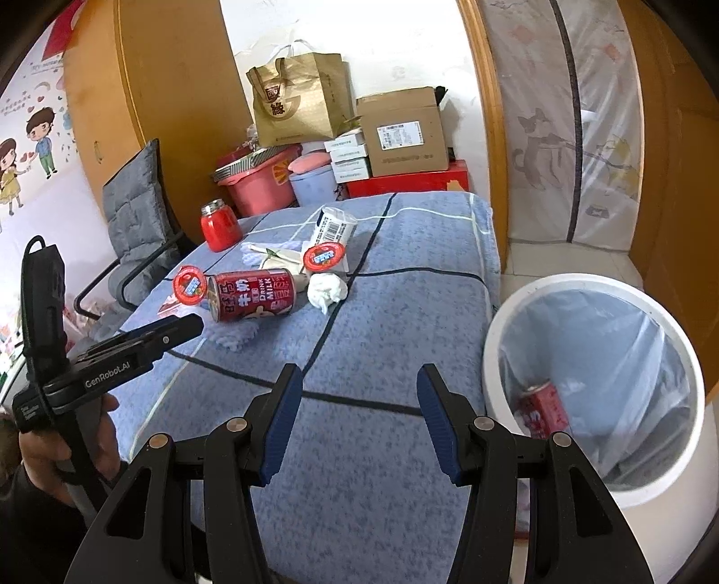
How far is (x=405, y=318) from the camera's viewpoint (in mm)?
249

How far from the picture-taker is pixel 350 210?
1.668ft

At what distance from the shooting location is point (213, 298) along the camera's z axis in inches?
9.80

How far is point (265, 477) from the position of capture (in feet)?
0.199

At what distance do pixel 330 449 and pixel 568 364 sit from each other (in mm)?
288

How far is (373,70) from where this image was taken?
0.717m

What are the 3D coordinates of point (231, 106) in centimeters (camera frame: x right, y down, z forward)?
(-52.9, -82.2, 85.7)

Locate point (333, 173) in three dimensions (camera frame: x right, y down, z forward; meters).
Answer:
(-0.082, -0.440, 0.870)

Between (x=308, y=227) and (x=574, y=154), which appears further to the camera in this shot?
(x=574, y=154)

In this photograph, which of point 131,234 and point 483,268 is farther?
point 131,234

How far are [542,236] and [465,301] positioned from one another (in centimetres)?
125.5

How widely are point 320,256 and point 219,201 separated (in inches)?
14.78

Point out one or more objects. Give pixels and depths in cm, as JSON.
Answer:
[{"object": "red can", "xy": [544, 409], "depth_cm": 23.6}, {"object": "cloth", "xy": [382, 324], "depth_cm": 25.3}, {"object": "white bin", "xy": [584, 288], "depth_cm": 22.8}]

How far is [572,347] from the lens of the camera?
250 mm

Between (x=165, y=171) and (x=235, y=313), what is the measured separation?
799mm

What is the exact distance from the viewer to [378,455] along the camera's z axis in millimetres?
157

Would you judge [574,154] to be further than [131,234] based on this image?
Yes

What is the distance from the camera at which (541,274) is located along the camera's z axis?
39.51 inches
